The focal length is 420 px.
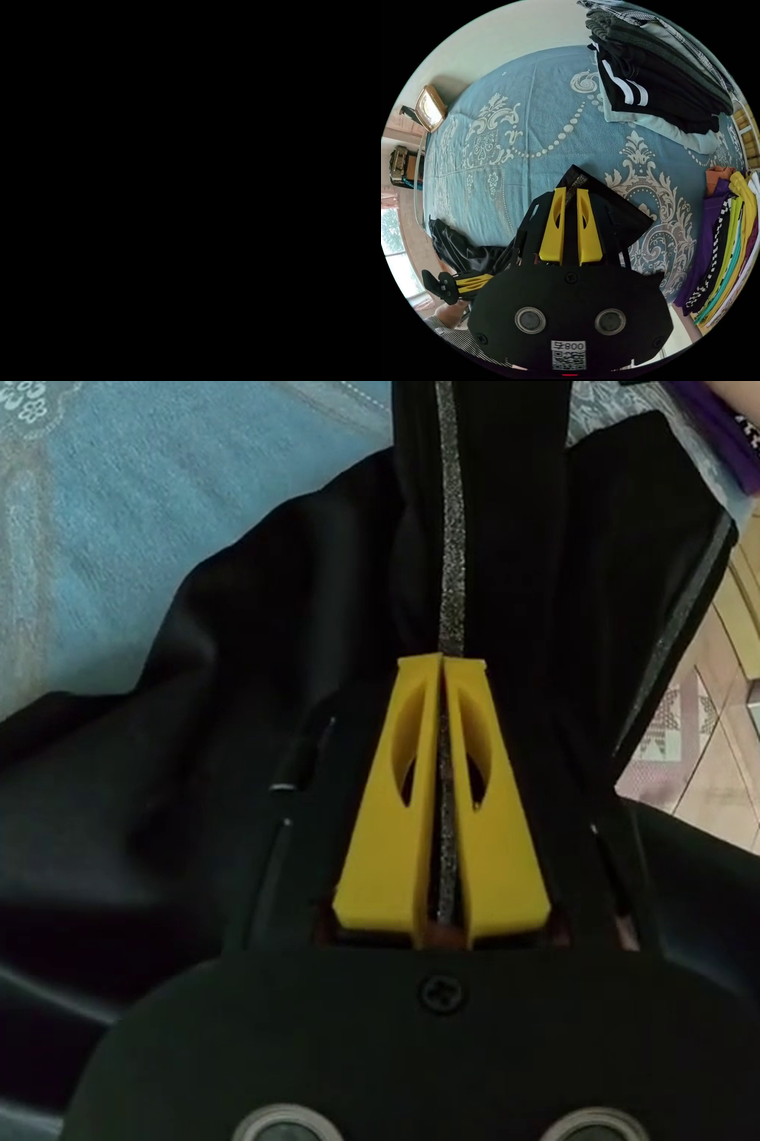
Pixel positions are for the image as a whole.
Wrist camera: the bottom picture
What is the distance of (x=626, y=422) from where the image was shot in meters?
0.306

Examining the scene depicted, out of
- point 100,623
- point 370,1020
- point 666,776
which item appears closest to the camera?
point 370,1020

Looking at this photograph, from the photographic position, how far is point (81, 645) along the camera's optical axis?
0.182 meters

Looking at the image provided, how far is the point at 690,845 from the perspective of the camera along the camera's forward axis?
0.865 feet

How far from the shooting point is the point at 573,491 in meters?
0.273

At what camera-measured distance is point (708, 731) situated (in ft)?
4.385

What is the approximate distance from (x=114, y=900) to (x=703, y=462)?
76.2 centimetres

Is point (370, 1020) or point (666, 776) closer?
point (370, 1020)

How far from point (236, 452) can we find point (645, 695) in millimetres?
330

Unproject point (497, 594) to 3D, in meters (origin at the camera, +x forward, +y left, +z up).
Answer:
(0.235, -0.071, 0.101)

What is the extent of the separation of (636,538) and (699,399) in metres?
0.380

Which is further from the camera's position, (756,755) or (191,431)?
(756,755)

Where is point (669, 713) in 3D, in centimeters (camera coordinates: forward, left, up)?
(122.6, -99.5, 12.8)

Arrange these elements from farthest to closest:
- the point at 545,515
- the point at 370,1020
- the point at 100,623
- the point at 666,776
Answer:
the point at 666,776, the point at 545,515, the point at 100,623, the point at 370,1020

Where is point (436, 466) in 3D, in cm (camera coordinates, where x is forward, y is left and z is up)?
(20.9, -2.9, 17.4)

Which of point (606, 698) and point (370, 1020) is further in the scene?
point (606, 698)

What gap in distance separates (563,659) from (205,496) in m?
0.247

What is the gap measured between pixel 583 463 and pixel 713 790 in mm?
1637

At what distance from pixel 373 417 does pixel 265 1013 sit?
12.44 inches

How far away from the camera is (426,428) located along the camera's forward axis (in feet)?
0.704

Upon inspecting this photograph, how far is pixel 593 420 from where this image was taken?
0.296 m

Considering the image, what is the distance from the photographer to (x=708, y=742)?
134.1cm

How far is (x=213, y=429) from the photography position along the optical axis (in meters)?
0.193
